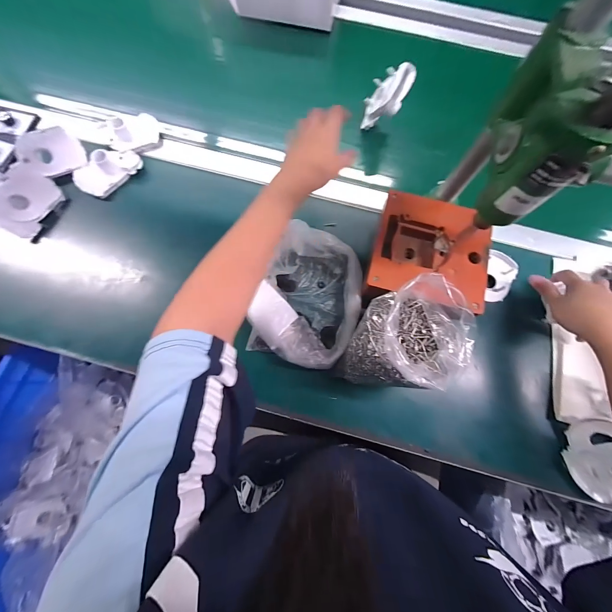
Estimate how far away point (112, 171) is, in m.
0.442
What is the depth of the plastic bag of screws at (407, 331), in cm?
34.0
